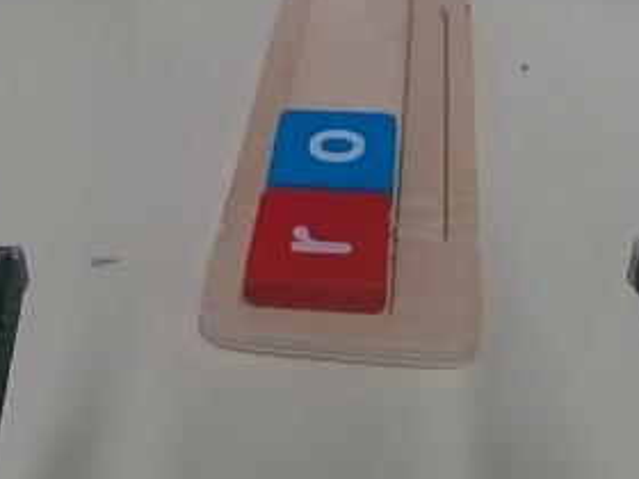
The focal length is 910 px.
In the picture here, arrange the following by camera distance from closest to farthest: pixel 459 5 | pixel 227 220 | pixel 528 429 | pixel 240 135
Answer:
pixel 528 429 → pixel 227 220 → pixel 240 135 → pixel 459 5

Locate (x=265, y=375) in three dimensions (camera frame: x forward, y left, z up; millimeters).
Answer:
(217, 13, -32)

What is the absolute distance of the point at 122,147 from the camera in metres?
0.284

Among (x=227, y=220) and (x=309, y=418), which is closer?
(x=309, y=418)

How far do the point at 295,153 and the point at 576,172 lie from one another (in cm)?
8.1

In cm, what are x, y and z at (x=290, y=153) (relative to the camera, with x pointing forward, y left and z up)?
(25.7, 0.8, 2.5)

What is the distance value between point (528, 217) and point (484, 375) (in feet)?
0.187

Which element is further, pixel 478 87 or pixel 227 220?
pixel 478 87

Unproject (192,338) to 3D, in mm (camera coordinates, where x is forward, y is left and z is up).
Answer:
(226, 32, -25)

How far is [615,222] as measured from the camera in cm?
25.0

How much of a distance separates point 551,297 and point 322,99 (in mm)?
102

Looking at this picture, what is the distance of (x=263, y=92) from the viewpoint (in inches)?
11.71

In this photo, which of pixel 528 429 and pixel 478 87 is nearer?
pixel 528 429

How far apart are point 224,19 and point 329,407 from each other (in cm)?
18.2

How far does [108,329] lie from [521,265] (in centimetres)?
10.8

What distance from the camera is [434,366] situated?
216mm

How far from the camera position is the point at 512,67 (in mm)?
306

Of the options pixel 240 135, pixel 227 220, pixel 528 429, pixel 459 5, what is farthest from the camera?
pixel 459 5

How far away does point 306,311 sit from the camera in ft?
0.744

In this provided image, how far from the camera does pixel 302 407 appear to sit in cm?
21.0

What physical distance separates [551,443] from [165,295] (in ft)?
0.334

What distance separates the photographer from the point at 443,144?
0.272 metres

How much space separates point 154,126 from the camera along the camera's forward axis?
0.956 feet
